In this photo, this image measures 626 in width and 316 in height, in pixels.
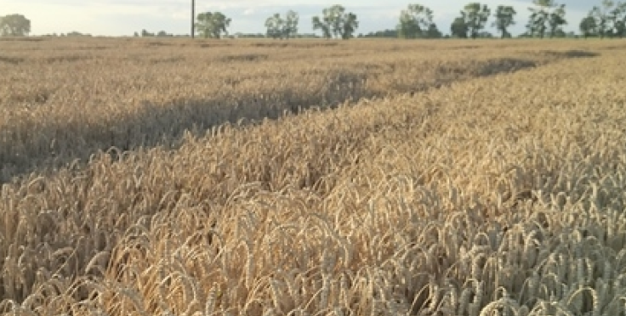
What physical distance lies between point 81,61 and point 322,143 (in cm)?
1592

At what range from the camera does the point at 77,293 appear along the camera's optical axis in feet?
8.90

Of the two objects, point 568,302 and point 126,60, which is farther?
point 126,60

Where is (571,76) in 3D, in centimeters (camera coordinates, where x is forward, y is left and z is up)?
(1436, -591, 186)

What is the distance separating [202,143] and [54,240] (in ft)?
8.21

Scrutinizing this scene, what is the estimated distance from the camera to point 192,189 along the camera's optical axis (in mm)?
4163

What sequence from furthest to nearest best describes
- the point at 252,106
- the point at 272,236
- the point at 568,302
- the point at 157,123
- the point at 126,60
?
the point at 126,60 > the point at 252,106 > the point at 157,123 > the point at 272,236 > the point at 568,302

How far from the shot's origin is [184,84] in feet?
37.5

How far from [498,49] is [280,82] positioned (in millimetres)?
26382

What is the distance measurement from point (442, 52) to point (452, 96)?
21402mm

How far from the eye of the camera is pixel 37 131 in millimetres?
6361

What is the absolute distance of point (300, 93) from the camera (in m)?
11.1

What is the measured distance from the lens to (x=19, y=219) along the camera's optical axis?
323 centimetres

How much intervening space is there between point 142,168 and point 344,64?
14.3 metres

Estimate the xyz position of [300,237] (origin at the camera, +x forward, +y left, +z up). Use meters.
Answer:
(2.61, 0.05, -0.34)

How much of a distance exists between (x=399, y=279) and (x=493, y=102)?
21.5ft

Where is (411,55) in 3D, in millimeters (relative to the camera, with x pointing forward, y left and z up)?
(25721, -4048, 4224)

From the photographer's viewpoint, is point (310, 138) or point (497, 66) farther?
point (497, 66)

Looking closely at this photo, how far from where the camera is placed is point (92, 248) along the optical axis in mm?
3188

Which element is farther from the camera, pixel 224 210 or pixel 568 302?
pixel 224 210

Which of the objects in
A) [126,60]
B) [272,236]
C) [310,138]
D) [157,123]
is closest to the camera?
[272,236]

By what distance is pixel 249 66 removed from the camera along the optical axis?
17.3 m

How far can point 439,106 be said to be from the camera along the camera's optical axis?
27.8ft
